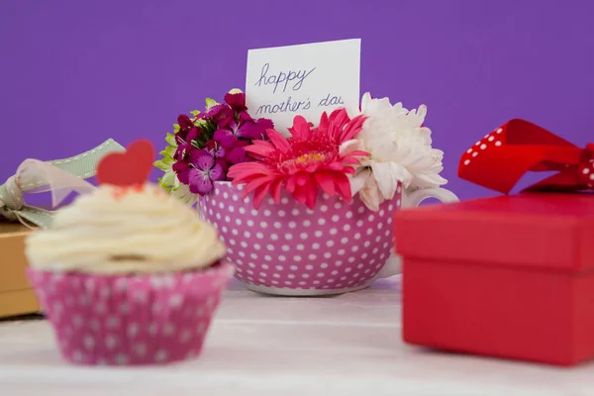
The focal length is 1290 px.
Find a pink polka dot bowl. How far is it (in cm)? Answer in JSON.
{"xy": [302, 242], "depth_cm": 64.5}
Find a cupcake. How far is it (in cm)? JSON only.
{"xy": [127, 270], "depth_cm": 48.9}
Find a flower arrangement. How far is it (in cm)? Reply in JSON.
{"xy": [302, 153], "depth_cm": 64.5}
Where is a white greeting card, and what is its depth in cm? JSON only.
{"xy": [303, 80], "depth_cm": 69.0}
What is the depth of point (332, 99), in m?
0.68
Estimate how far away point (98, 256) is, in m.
0.49
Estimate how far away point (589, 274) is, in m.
0.51
